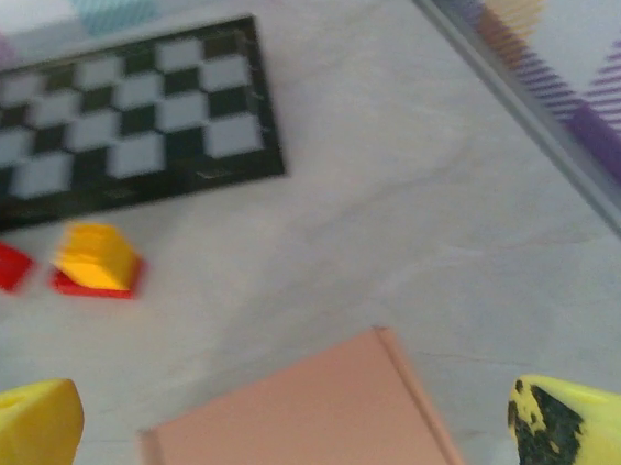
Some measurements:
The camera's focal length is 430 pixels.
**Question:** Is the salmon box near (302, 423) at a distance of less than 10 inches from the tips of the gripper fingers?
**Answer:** Yes.

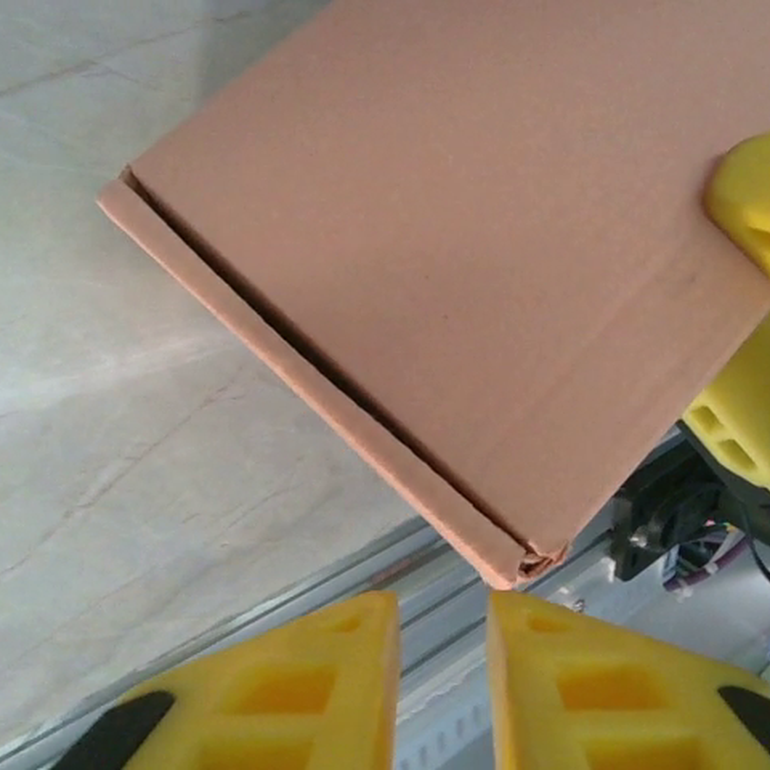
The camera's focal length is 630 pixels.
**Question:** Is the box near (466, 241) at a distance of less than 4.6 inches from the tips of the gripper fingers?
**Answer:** Yes.

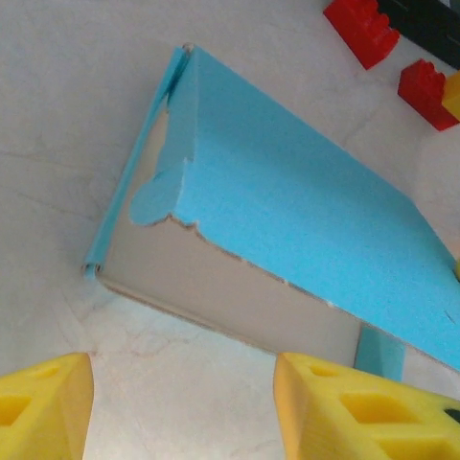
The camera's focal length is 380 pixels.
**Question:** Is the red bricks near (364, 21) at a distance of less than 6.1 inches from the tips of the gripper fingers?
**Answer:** No.

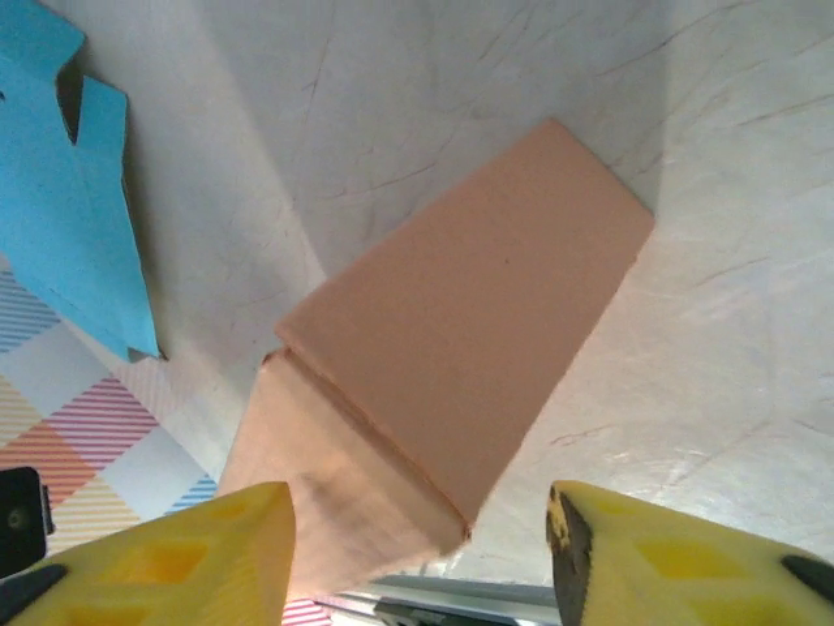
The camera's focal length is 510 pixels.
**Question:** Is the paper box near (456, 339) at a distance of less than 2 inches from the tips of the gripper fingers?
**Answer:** Yes.

